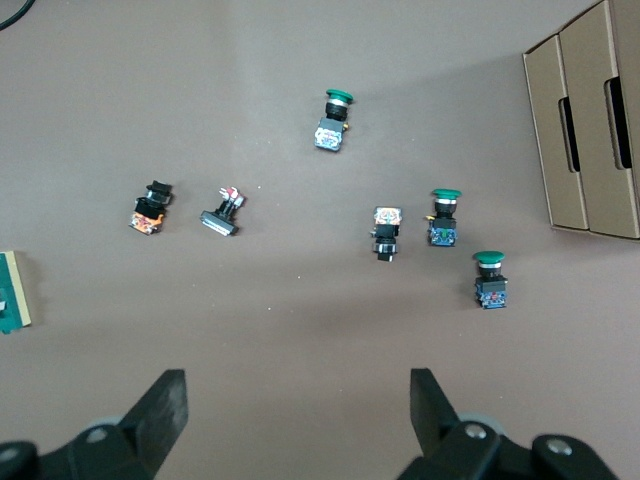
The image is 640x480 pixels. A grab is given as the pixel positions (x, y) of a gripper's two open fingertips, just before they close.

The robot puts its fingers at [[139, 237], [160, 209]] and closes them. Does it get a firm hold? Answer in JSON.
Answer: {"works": false, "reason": "finger_hits_object"}

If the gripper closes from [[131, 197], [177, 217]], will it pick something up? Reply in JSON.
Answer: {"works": true}

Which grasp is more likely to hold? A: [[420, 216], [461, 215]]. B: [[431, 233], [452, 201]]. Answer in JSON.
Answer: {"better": "A", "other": "too_narrow"}

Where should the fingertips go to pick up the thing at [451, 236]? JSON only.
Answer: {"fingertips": [[422, 216], [460, 218]]}

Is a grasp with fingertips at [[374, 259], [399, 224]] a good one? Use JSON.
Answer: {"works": false, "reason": "finger_hits_object"}

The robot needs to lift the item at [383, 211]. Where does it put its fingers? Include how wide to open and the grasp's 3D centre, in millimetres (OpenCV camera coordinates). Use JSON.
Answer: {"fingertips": [[366, 234], [405, 235]], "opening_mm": 55, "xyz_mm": [91, -10, 556]}

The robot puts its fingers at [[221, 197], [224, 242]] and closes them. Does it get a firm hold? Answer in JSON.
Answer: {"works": false, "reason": "slips"}

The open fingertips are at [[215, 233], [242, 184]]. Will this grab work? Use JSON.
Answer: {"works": true}

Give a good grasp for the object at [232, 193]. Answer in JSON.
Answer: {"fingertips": [[203, 208], [243, 227]]}

